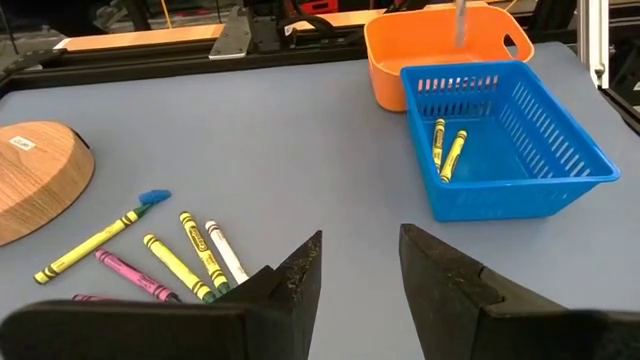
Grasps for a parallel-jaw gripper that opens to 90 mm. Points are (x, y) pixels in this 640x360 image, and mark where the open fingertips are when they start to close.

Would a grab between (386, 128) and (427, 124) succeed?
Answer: Yes

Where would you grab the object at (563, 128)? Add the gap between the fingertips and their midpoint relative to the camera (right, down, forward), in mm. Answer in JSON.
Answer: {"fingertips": [[383, 139], [435, 133]], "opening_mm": 45, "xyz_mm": [75, -41, 281]}

